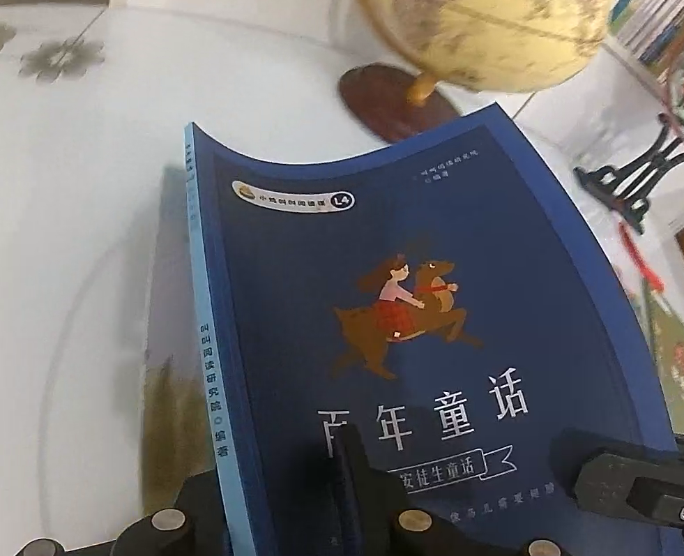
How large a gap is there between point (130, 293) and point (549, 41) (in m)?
0.301

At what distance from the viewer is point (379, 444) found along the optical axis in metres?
0.130

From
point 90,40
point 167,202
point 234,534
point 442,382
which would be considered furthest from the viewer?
point 90,40

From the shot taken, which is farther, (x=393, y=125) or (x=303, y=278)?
(x=393, y=125)

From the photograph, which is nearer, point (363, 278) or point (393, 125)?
point (363, 278)

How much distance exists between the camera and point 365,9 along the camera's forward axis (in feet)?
0.989

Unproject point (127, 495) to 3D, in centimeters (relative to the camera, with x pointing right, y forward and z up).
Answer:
(-9.2, 15.2, -9.3)

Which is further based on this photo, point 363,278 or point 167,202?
point 167,202

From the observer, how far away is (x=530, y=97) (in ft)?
1.605

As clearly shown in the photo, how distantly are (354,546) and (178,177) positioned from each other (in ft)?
0.783

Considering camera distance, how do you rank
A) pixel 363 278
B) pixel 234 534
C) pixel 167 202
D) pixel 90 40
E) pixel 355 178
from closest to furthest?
pixel 234 534
pixel 363 278
pixel 355 178
pixel 167 202
pixel 90 40

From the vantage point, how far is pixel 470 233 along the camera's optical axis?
0.166m

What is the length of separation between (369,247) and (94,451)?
149 millimetres

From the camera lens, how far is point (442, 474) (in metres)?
0.123

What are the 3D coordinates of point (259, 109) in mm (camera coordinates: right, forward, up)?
(-62, 318, 135)

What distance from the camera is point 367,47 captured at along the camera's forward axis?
42.9 cm

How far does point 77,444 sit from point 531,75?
14.01 inches

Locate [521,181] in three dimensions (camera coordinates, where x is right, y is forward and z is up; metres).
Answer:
(0.077, 0.169, 0.042)

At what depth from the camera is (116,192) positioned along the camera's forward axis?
22.8 centimetres

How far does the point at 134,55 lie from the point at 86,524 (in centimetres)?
35.2

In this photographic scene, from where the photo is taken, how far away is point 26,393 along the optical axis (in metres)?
0.153

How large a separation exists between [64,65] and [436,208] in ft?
1.042

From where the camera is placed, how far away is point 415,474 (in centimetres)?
12.4
